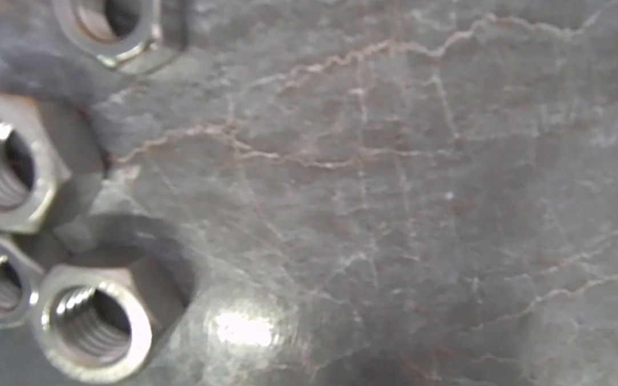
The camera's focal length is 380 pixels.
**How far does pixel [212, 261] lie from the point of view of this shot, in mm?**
about 89 millimeters

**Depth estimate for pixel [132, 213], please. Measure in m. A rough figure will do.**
about 0.09 meters

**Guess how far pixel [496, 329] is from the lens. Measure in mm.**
about 81 millimeters

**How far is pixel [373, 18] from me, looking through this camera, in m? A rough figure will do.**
about 0.08 meters

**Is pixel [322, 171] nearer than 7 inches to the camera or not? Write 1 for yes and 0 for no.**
1

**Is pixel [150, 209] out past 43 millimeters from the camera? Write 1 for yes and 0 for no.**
1

